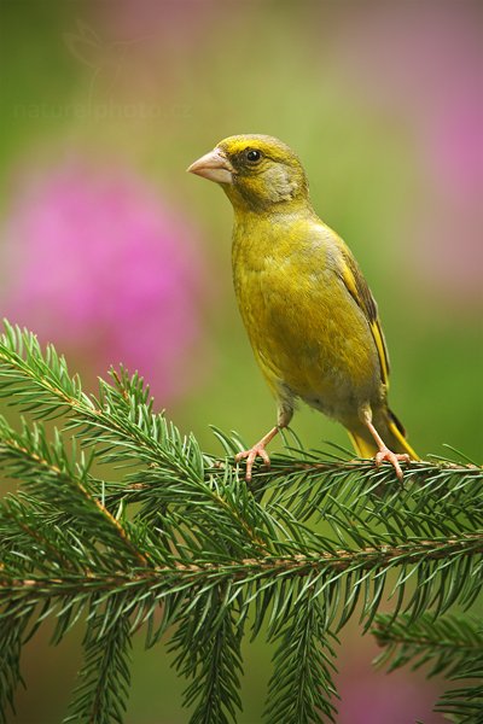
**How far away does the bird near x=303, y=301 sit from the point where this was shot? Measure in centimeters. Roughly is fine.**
I'd estimate 43 centimeters.

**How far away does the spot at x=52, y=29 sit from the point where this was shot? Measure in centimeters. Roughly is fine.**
I'd estimate 58 centimeters.

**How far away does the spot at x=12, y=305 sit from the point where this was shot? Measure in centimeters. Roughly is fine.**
I'd estimate 53 centimeters.

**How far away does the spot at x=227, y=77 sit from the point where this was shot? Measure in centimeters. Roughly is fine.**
I'd estimate 59 centimeters.

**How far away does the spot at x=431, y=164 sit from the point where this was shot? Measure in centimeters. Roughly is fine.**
I'd estimate 59 centimeters.

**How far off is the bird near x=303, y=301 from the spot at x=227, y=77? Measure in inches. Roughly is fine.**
Around 8 inches.

